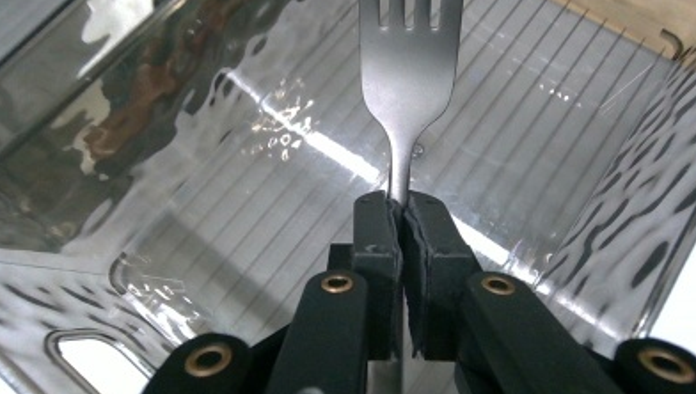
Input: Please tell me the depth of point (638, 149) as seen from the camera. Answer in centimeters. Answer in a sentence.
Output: The distance between the camera and point (638, 149) comes out to 15.4 cm.
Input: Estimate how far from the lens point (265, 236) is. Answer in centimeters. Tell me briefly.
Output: From the lens, point (265, 236) is about 17.0 cm away.
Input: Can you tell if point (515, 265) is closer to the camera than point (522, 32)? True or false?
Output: True
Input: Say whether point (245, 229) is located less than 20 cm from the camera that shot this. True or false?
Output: True
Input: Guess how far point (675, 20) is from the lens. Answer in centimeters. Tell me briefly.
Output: Point (675, 20) sits 17.6 cm from the camera.
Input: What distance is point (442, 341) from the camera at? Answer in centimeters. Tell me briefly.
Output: Along the camera's viewing axis, point (442, 341) is 7.4 cm out.
